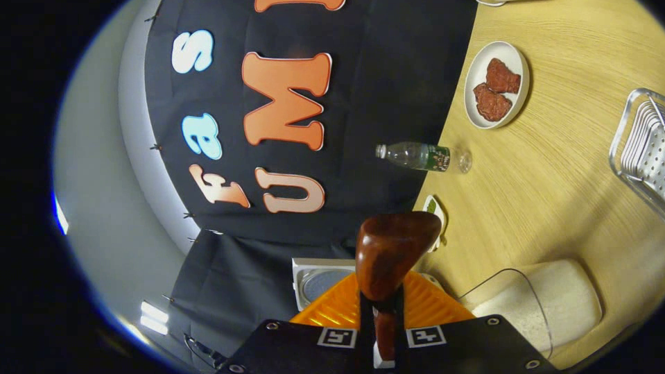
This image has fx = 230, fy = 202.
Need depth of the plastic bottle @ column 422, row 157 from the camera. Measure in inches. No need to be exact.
17 in
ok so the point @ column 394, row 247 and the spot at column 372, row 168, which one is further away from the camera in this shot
The spot at column 372, row 168
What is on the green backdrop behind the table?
The backdrop is black, with large letters on it.
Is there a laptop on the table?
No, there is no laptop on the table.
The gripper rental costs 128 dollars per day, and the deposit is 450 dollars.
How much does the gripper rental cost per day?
128 dollars
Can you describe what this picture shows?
A fisheye view, turned sideways, shows a gripper with orange fingers by a dark reddish-brown object, with a wooden table holding dishes, a clear bottle and a metal basket, and a black backdrop with large letters behind it.
